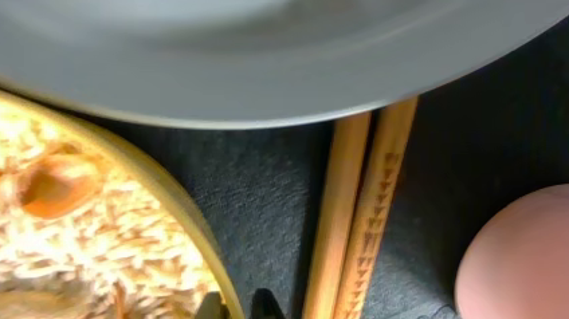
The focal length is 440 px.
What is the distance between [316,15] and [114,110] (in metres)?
0.051

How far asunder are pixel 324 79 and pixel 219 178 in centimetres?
3.9

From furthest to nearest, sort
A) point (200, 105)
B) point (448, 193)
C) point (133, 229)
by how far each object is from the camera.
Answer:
point (448, 193), point (133, 229), point (200, 105)

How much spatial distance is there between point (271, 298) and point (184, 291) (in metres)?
0.031

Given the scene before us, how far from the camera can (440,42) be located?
88mm

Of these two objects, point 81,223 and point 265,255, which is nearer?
point 81,223

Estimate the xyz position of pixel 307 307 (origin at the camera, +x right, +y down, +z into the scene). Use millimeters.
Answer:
(7, 43, 126)

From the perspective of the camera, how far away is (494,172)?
0.415 feet

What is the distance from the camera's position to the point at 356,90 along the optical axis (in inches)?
3.25

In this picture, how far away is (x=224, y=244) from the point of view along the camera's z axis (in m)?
0.116

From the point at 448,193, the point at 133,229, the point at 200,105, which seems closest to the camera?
the point at 200,105

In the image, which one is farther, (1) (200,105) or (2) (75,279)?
(2) (75,279)

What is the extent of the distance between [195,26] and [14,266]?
7.3 cm

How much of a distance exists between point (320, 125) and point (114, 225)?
0.056 metres

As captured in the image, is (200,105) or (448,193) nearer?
(200,105)

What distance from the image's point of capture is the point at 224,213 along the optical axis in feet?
0.371

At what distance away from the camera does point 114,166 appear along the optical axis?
9.7 centimetres

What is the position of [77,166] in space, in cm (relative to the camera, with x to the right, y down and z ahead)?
(-4.8, 0.2, 9.6)

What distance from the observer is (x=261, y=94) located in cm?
8.4

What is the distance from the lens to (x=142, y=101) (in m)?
0.078

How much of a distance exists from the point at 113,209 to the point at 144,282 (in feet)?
0.069

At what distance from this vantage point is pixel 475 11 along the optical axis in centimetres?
9.1

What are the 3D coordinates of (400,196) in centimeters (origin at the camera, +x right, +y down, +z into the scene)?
(3.1, 1.0, 12.3)
